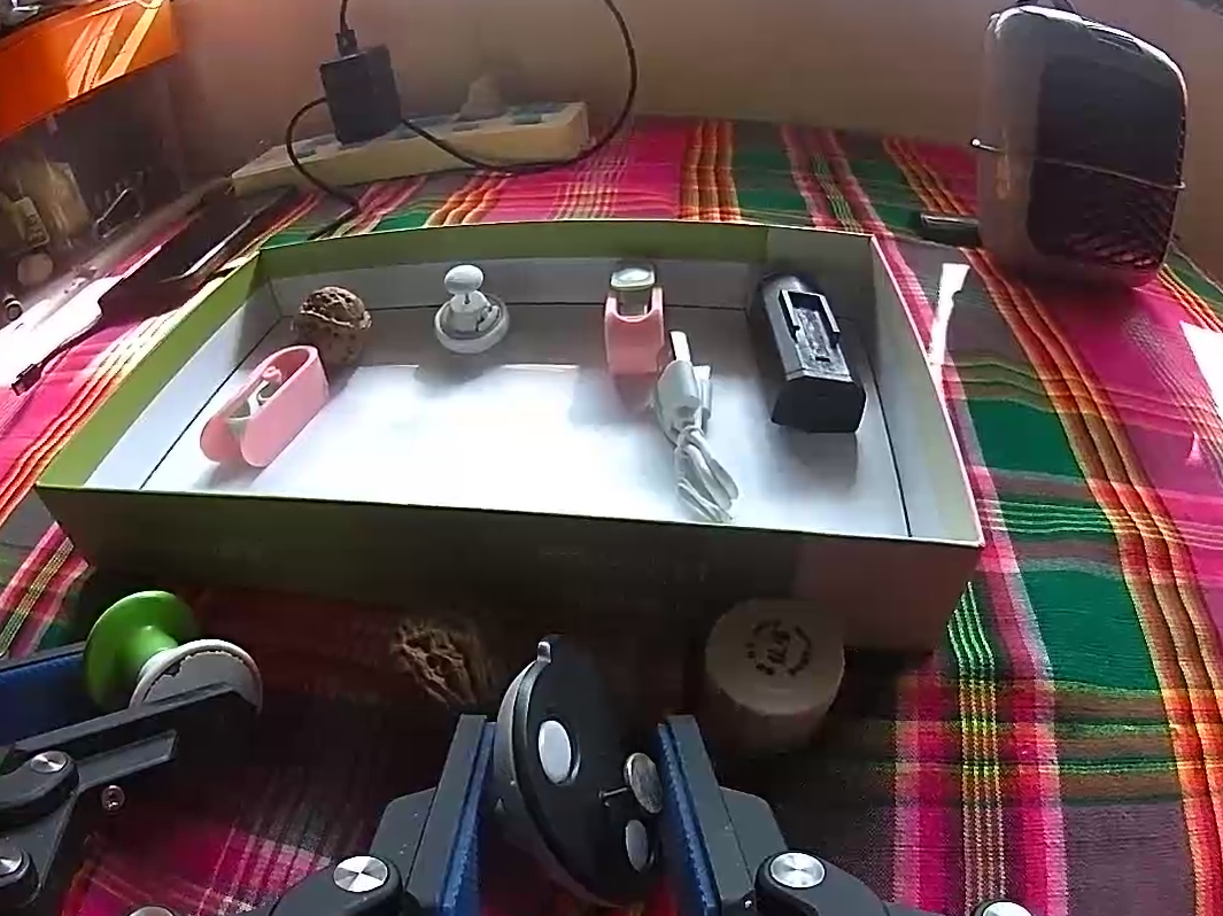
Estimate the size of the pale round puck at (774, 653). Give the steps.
Real span ≈ 2.9 cm
Opposite edges: (774, 600), (774, 751)
Span in pixels = 751 − 600 = 151 px
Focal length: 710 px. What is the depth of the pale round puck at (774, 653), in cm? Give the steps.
Distance from the camera = focal length × real span ÷ span in pixels = 710 × 2.9 ÷ 151 = 13.6 cm
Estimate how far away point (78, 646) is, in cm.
13.6
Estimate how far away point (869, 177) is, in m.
0.359
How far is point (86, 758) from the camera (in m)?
0.104
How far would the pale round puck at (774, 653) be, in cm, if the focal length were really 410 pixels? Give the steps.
Distance from the camera = focal length × real span ÷ span in pixels = 410 × 2.9 ÷ 151 = 7.9 cm
